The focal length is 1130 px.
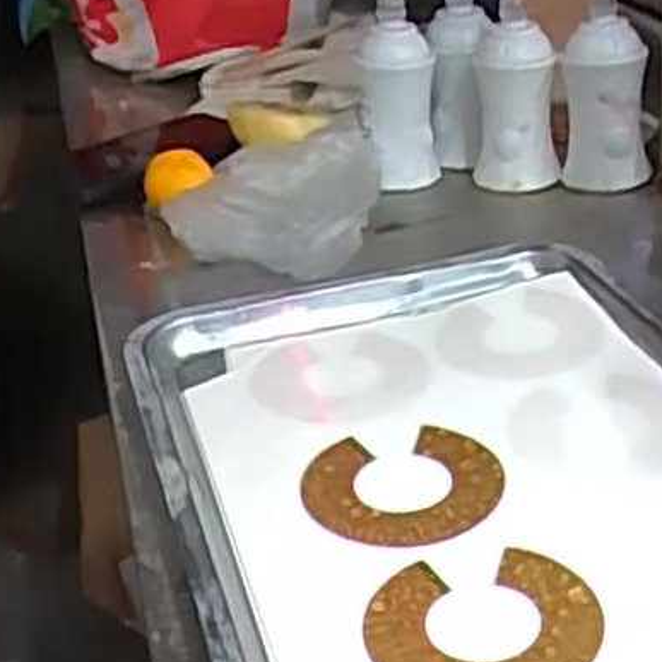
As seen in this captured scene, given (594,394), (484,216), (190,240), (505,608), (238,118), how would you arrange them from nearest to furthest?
(505,608) < (594,394) < (190,240) < (484,216) < (238,118)

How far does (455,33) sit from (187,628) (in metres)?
0.53

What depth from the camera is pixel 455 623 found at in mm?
395

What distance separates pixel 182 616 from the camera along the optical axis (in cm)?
40.9

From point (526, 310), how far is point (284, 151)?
24.9 centimetres

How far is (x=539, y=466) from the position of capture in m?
0.48

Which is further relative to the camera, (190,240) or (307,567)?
(190,240)

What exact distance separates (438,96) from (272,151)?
0.397ft

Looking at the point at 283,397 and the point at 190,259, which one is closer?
the point at 283,397

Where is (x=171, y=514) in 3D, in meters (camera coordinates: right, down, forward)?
(-0.064, 0.074, 0.459)

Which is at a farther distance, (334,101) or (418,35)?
(334,101)

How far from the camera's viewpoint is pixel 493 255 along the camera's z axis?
0.63 m

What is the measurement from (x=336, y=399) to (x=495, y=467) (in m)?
0.10

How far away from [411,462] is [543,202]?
34.0 cm

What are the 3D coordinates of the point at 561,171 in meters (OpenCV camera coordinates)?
(0.161, -0.110, 0.791)

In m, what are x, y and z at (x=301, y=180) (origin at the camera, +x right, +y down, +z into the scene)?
(-0.018, -0.097, 0.761)

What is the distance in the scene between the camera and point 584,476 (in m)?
0.46

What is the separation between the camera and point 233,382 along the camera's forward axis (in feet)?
1.86

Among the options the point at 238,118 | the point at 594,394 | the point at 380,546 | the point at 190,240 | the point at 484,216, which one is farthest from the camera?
the point at 238,118

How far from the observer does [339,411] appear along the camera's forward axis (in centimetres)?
53.1

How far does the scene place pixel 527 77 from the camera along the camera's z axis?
76.0cm

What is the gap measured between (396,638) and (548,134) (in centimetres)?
46.9

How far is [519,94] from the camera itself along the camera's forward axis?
761 millimetres
